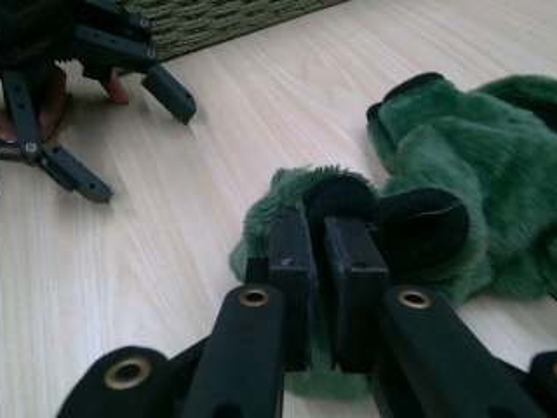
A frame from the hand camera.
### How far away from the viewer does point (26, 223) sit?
approx. 23.4 cm

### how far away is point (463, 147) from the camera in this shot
approx. 17.6 cm

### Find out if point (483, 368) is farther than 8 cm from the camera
no

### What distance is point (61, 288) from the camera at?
approx. 20.4 cm

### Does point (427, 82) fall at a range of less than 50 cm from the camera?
yes

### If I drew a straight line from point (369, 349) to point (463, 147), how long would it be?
approx. 13.5 cm

